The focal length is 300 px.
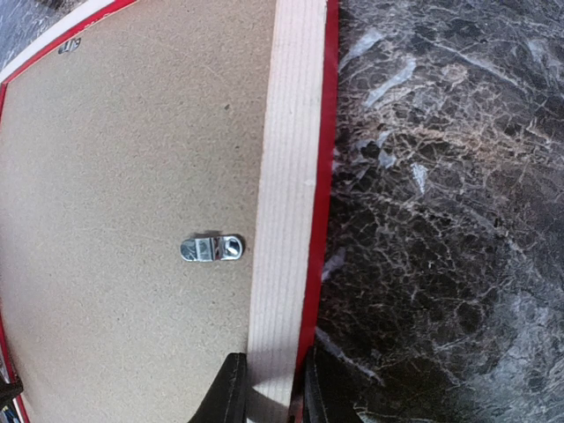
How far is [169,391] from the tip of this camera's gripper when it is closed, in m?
0.058

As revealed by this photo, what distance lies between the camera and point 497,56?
0.234 ft

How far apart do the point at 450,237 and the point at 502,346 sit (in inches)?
1.68

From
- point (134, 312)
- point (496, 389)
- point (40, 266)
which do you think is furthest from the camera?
point (40, 266)

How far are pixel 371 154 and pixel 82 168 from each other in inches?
5.30

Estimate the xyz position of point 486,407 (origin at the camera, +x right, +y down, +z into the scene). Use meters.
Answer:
(0.075, 0.069, 0.072)

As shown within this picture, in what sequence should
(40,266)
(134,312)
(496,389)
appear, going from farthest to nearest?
(40,266) → (134,312) → (496,389)

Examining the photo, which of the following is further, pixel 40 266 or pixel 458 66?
pixel 40 266

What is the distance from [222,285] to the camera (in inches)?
3.96

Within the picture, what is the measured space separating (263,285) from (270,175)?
31 mm

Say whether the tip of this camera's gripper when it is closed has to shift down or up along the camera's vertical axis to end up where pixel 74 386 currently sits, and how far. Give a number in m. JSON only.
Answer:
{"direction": "down", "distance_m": 0.064}

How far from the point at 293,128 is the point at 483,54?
0.230 feet

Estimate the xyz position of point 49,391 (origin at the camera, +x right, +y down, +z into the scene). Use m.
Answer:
(-0.183, 0.146, 0.168)

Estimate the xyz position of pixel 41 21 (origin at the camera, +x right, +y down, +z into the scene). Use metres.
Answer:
(-0.239, -0.196, 0.202)

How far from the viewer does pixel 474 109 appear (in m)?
0.076

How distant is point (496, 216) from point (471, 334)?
3.8 cm

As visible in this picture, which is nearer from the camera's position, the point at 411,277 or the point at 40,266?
the point at 411,277

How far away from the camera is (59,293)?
14.3 cm

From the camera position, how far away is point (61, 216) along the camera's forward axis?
0.458 feet

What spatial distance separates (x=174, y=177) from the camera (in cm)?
10.9

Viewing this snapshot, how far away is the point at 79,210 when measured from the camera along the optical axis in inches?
5.21

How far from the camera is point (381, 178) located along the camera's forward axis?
0.089 metres

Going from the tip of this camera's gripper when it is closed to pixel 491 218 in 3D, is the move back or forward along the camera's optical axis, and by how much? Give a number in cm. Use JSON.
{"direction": "back", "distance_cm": 1.8}

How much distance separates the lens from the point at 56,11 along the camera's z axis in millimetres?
187

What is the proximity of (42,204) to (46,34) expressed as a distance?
130 millimetres

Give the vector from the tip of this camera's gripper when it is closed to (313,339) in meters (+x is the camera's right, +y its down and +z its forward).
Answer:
(0.012, -0.011, -0.003)

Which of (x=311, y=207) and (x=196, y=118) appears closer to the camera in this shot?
(x=311, y=207)
